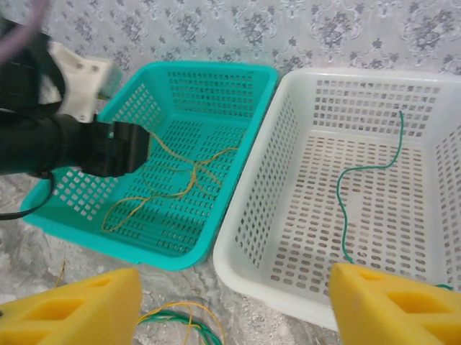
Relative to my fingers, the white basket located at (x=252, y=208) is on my right.
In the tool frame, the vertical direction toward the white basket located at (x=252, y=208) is down.
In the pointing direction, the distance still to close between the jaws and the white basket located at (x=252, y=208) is 8.2in.
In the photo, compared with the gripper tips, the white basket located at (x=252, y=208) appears higher.
